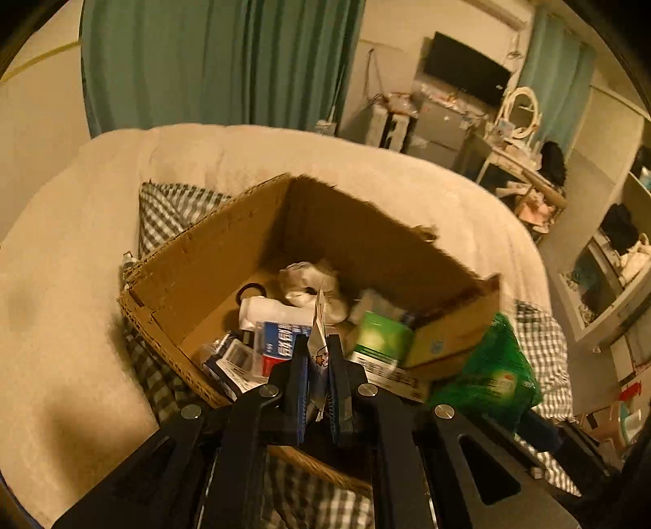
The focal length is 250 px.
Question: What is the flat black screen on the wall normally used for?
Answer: It is used for watching shows and videos.

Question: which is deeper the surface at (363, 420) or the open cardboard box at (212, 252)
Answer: open cardboard box at (212, 252)

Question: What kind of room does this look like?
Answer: A bedroom

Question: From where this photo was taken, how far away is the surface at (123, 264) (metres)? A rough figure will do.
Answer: 0.27

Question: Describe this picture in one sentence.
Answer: A black gripper reaches into an open cardboard box of packaged items, with curtains, a wall-mounted TV and a vanity mirror in the room behind it.

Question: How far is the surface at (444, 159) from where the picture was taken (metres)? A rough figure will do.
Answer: 1.57

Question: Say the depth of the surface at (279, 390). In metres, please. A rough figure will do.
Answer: 0.08

